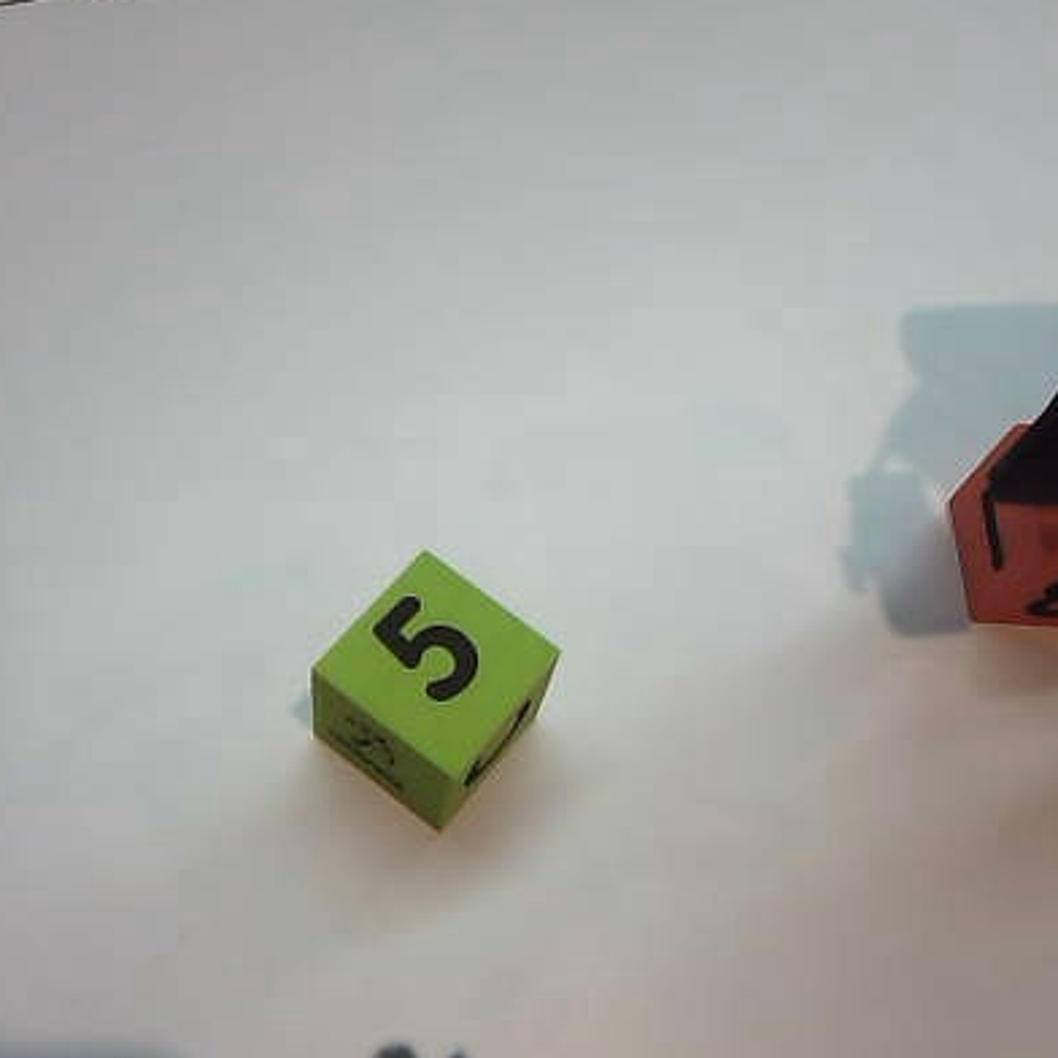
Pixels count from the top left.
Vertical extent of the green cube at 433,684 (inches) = 2.1
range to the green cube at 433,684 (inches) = 13.4
